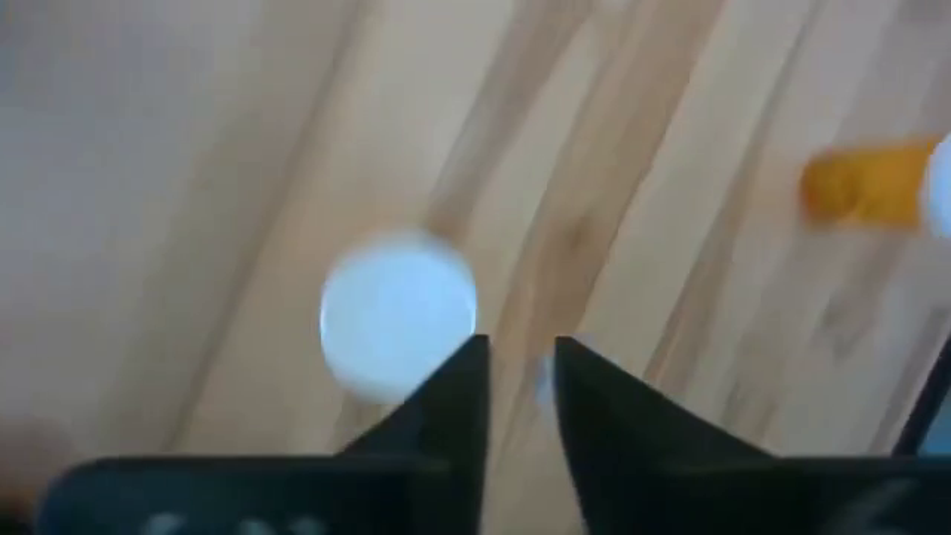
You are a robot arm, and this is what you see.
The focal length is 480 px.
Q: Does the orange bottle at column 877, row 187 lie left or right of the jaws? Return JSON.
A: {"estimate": "right"}
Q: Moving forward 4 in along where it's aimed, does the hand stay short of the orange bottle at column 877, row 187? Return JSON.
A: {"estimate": true}
